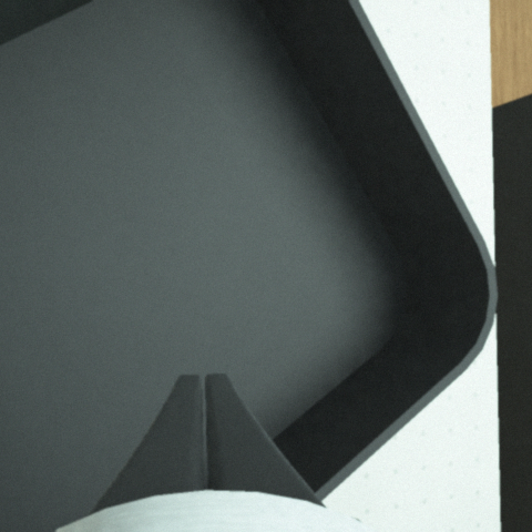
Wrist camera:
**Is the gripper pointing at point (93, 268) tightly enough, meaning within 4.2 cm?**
No

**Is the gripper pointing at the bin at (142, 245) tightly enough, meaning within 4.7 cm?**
Yes

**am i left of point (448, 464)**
Yes

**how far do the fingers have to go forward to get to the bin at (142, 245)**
Looks like 176 mm.

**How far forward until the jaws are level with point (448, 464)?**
188 mm from the fingertips.

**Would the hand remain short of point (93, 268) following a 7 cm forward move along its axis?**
Yes

